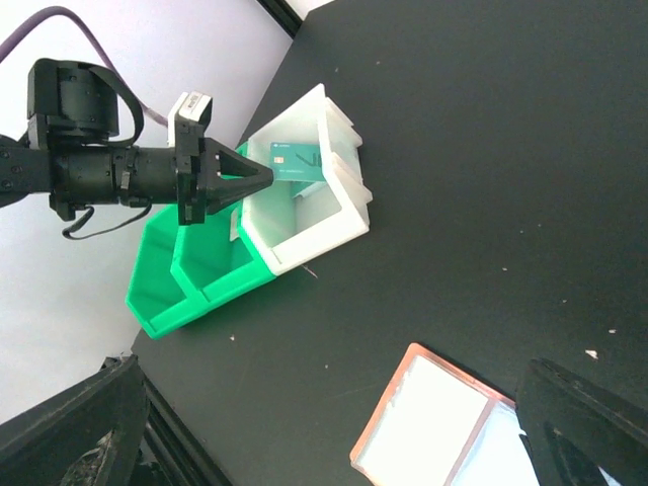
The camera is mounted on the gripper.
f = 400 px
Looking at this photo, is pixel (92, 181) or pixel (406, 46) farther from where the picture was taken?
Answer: pixel (406, 46)
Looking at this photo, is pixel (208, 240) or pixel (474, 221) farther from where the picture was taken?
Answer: pixel (208, 240)
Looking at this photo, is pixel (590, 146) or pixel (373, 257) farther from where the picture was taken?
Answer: pixel (373, 257)
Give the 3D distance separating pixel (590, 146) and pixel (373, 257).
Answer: approximately 19.7 cm
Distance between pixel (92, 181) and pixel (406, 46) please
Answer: approximately 40.0 cm
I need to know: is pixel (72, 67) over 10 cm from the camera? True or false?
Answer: true
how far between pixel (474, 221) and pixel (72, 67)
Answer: approximately 36.1 cm
